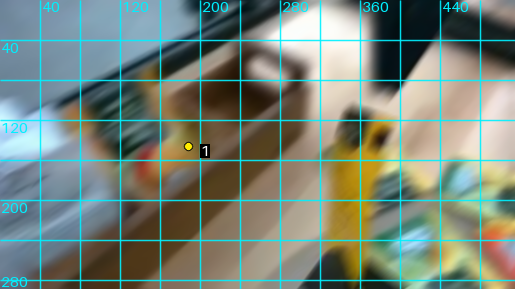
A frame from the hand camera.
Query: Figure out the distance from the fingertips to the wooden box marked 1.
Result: 19.3 cm
